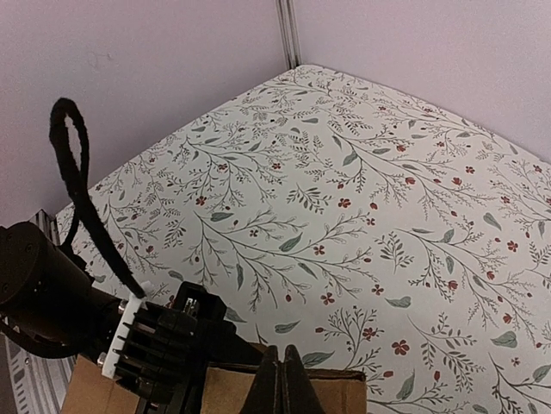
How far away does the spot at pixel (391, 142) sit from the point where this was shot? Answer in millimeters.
449 mm
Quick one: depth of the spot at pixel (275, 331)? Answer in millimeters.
282 mm
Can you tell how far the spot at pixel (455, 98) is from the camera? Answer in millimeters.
463 mm
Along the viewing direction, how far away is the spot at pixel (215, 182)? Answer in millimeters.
451 mm
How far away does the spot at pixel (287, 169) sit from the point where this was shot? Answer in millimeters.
443 mm
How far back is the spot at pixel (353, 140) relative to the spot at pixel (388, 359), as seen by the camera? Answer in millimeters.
224 mm
